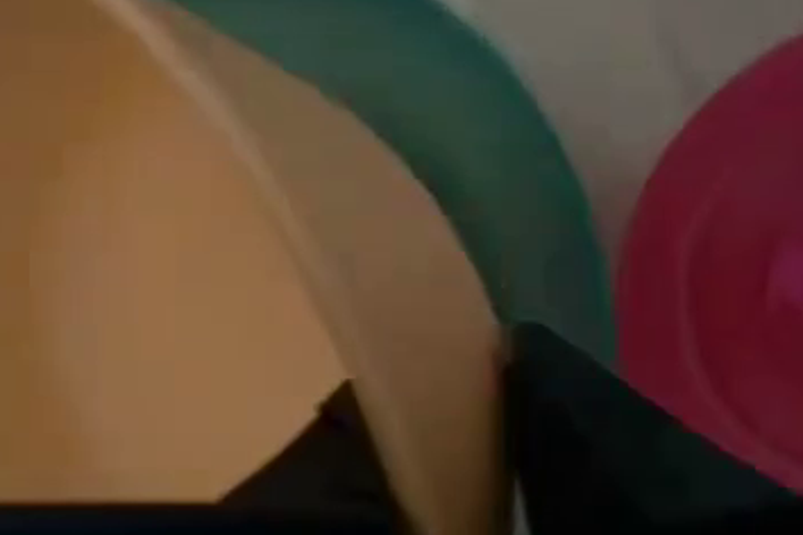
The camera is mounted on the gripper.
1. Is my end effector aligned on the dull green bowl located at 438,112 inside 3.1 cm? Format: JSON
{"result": true}
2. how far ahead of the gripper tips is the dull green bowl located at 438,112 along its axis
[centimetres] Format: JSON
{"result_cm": 10.5}
